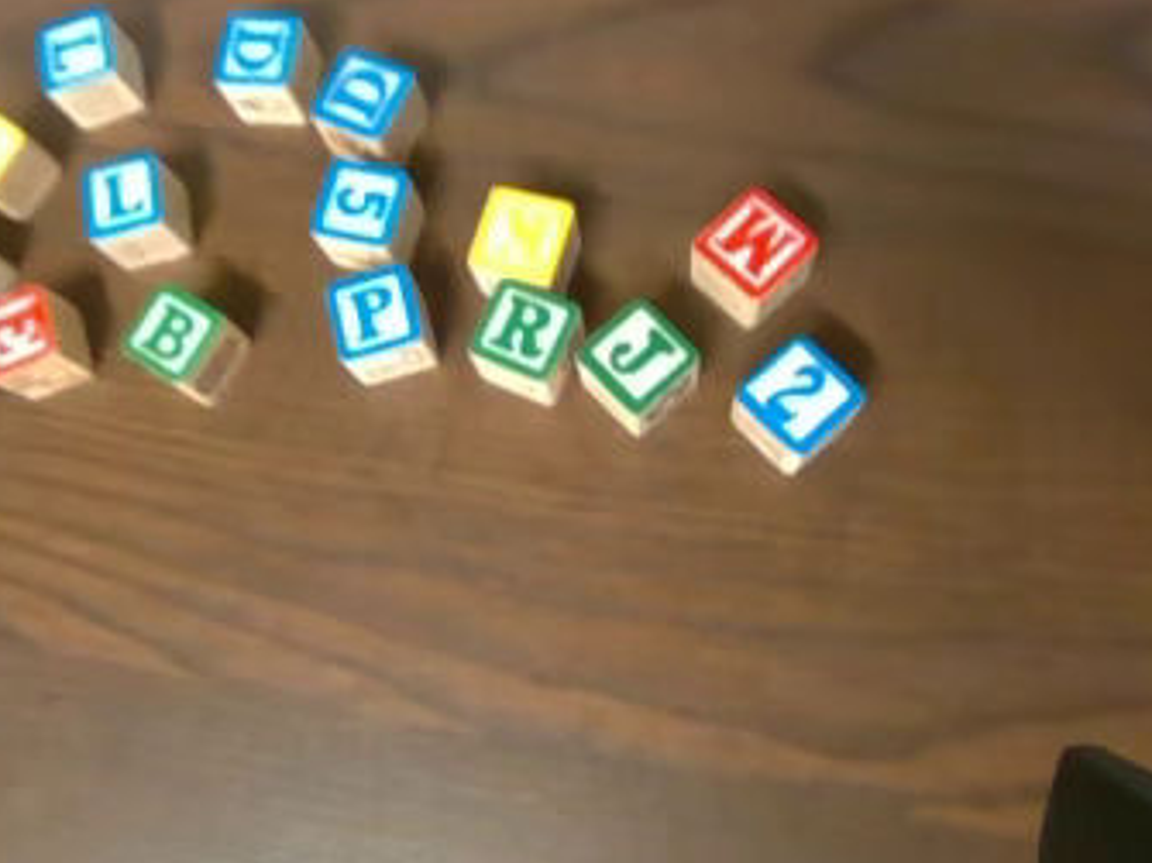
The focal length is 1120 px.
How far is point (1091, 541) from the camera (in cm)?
35.6
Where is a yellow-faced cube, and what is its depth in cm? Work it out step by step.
Pixel: (527, 225)
Edges: (474, 233), (575, 258)
Apparent span = √((575 − 474)² + (258 − 233)²) = 104 px
Physical span ≈ 3.5 cm
Distance = focal length × physical span / apparent span = 1120 × 3.5 / 104 = 37.7 cm
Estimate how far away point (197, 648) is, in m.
0.41
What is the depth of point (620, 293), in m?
0.40
